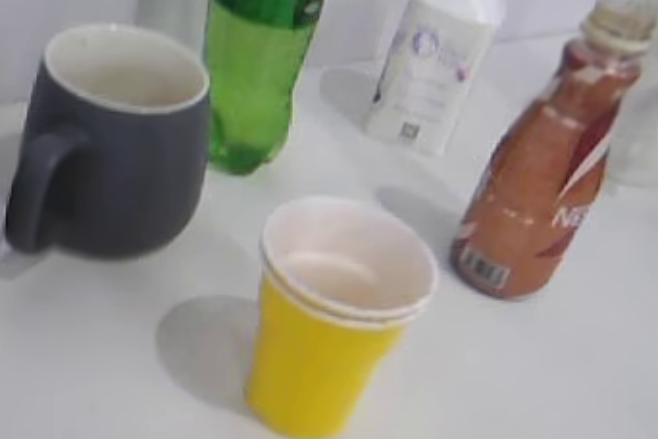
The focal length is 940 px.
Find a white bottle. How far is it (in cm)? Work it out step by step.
Pixel: (437, 45)
Edges: (397, 27), (479, 62)
Apparent size = √((479 - 397)² + (62 - 27)²) = 89 px
True size ≈ 5.3 cm
Depth = focal length · true size / apparent size = 940 · 5.3 / 89 = 56.0 cm
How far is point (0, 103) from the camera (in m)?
0.544
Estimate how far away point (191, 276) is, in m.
0.463
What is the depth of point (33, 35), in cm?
52.8
